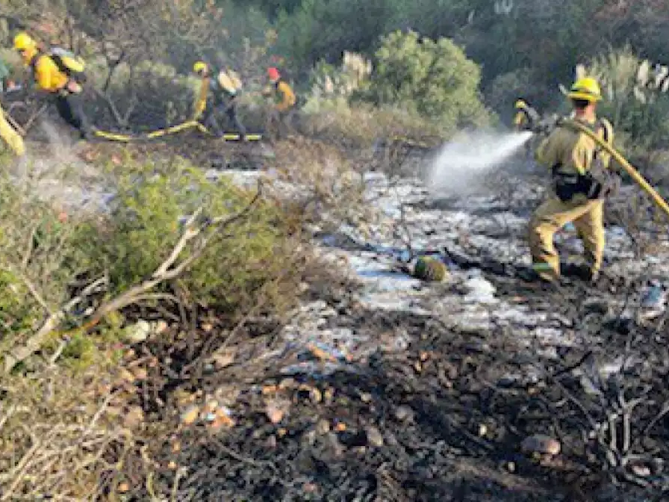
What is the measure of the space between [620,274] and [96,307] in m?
3.40

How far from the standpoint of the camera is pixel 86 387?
107 inches

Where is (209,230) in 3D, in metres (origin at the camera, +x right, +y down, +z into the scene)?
(-0.60, -0.10, 3.35)

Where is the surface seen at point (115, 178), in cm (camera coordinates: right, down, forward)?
(-149, -49, 478)

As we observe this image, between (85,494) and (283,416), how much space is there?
0.94m

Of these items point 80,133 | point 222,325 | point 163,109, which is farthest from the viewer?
point 163,109

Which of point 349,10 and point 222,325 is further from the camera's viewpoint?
point 349,10

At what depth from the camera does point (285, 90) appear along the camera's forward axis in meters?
9.39

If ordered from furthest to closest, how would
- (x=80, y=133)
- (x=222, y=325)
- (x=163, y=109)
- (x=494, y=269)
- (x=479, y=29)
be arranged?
(x=479, y=29), (x=163, y=109), (x=80, y=133), (x=494, y=269), (x=222, y=325)

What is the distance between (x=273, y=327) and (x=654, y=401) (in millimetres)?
1941

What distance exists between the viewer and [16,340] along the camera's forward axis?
2.53 meters

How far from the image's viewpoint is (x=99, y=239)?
3.54m

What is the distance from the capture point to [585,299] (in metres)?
4.20

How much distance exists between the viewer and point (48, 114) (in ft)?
31.8

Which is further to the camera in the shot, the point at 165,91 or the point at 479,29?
the point at 479,29

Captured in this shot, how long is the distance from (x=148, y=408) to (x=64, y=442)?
89 cm

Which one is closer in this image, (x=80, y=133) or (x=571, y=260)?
(x=571, y=260)

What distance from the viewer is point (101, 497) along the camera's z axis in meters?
2.44

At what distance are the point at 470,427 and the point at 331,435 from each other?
0.60 metres

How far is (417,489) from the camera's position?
2.54 m

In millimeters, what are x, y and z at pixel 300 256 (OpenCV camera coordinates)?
(-199, 33, 4088)

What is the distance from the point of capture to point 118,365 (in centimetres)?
309

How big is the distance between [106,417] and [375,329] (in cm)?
154
